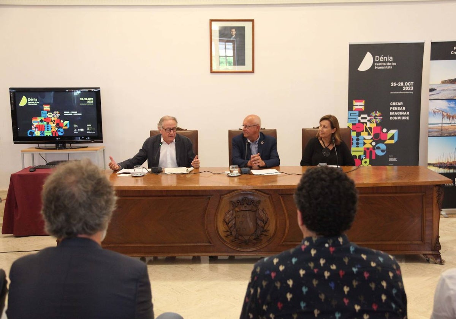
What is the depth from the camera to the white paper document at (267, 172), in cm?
353.3
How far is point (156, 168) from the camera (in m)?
3.61
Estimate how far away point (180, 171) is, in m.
3.65
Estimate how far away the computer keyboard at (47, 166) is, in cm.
422.3
